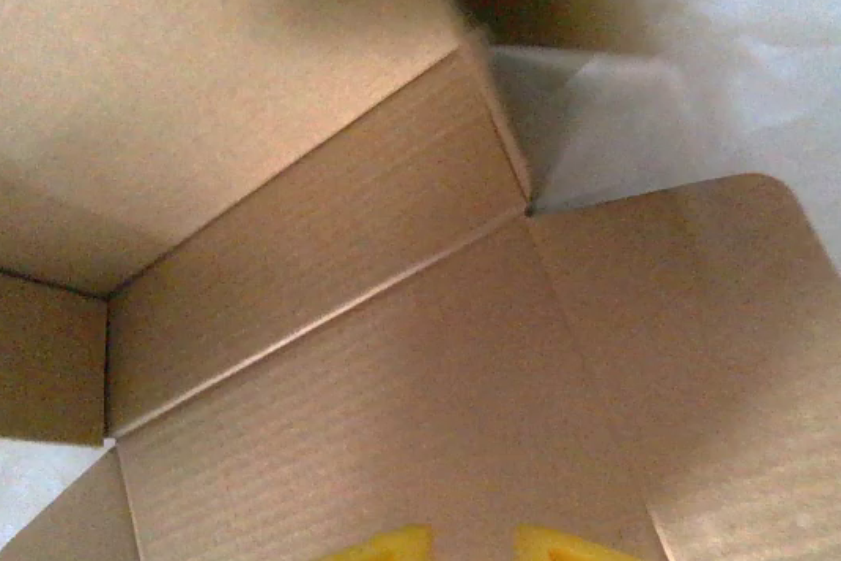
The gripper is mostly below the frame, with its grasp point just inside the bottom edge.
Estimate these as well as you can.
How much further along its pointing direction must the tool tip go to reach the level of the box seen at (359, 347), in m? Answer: Roughly 0.069 metres ahead of the tips.
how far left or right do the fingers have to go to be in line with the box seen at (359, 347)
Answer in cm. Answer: Something like 2.8 centimetres to the left.
